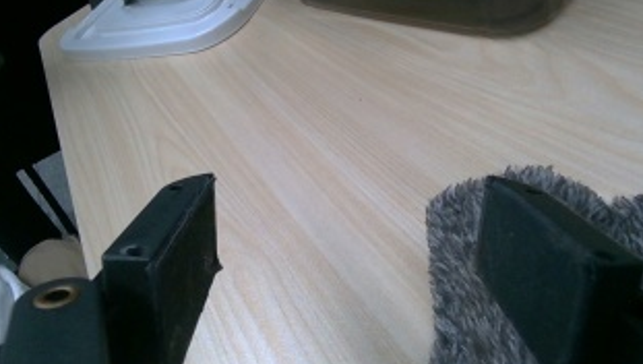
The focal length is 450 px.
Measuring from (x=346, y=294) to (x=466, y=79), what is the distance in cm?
12.7

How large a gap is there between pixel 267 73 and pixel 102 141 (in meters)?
0.132

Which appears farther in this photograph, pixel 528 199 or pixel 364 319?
pixel 364 319

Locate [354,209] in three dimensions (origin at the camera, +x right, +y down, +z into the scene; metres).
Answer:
(0.015, 0.012, 0.204)

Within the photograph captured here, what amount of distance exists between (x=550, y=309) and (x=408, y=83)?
18.7cm

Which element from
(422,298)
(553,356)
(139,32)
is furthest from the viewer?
(139,32)

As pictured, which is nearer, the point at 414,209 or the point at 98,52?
the point at 414,209

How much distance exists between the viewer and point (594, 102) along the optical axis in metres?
0.196

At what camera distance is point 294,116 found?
26.0 cm

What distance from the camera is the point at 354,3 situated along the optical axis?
29.6 cm

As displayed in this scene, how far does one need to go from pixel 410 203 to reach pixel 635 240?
0.081m

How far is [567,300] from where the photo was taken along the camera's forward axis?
6.9 cm

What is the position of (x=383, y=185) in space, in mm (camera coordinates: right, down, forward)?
(28, 1, 207)

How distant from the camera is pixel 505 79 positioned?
0.728 feet

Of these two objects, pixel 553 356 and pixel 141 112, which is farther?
pixel 141 112

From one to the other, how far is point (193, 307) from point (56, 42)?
1.721 ft

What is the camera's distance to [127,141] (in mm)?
307

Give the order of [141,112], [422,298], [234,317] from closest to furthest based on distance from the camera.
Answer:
1. [422,298]
2. [234,317]
3. [141,112]

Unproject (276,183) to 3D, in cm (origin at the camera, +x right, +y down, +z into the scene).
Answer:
(-2.4, 0.0, 23.2)

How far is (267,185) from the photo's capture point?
0.233 m

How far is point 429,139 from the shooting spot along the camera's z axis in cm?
21.5

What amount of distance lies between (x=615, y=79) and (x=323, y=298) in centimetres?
15.8

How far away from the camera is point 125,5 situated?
1.483 ft
